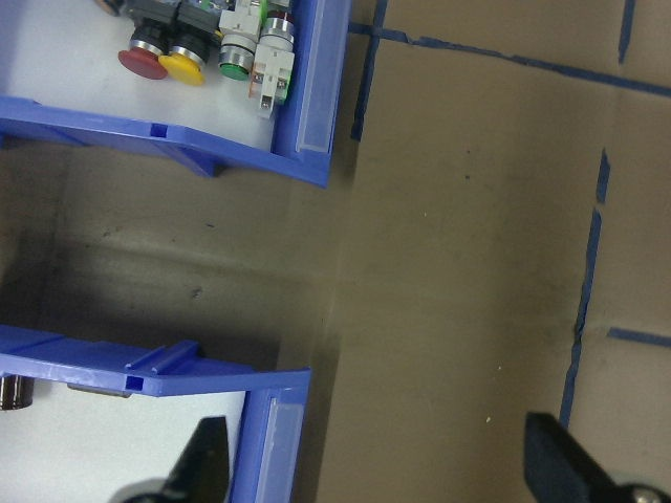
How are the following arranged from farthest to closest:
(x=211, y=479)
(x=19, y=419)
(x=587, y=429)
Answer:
(x=587, y=429), (x=19, y=419), (x=211, y=479)

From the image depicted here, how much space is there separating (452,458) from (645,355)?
0.207m

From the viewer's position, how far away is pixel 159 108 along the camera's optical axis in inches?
16.84

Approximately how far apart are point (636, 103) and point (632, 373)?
0.257m

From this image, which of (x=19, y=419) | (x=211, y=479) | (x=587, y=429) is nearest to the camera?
(x=211, y=479)

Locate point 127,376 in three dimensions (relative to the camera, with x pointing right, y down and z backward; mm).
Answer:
(-127, 75, -289)

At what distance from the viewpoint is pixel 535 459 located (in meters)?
0.139

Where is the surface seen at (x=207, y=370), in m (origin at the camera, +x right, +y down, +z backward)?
(-0.094, 0.085, -0.343)

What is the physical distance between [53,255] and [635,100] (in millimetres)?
559

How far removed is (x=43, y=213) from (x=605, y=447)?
0.559 m

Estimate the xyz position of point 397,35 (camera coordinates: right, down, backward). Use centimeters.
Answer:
(5.4, -20.1, -45.2)

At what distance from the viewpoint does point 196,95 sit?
17.04 inches

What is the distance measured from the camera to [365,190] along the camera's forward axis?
447 millimetres

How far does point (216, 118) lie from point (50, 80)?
0.468 ft

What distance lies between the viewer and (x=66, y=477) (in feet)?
1.347

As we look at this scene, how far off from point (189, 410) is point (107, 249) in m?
0.160

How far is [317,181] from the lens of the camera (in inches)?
15.10

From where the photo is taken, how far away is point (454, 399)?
44.8 cm

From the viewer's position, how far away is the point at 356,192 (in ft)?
1.465

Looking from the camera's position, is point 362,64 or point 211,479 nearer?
point 211,479

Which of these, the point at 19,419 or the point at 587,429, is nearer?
the point at 19,419

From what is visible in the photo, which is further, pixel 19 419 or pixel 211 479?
pixel 19 419

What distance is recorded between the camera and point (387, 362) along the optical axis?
44.5 centimetres
